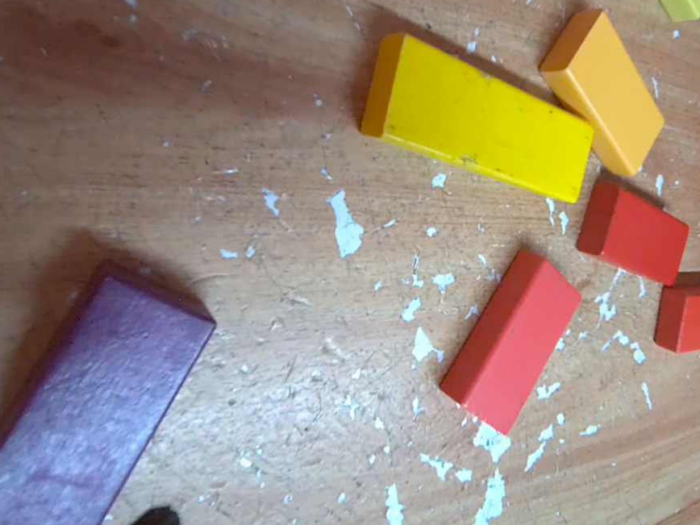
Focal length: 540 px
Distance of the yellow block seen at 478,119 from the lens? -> That's 169 millimeters.
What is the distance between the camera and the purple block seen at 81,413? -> Somewhere near 139 millimeters.
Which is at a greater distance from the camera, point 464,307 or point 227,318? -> Point 464,307 is further.
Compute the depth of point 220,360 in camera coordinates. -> It's roughly 166 millimeters from the lens.
